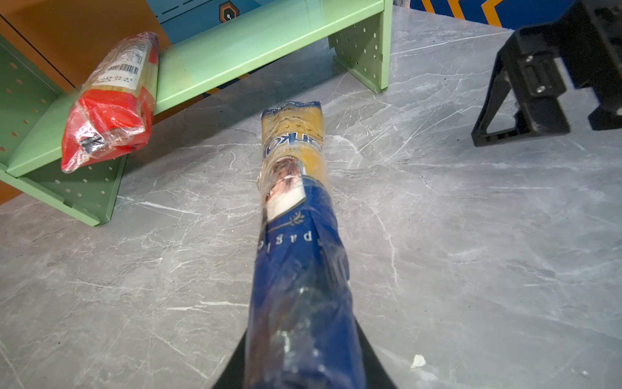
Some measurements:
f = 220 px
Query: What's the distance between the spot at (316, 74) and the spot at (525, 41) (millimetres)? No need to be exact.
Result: 370 millimeters
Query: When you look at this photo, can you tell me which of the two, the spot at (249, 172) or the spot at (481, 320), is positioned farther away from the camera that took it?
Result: the spot at (249, 172)
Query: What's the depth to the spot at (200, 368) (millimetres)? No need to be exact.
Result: 204 millimeters
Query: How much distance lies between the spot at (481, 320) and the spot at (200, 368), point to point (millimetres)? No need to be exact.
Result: 249 millimeters
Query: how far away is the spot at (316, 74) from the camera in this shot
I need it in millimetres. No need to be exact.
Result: 462 millimeters
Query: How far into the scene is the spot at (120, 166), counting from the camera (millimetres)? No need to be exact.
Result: 426 millimeters
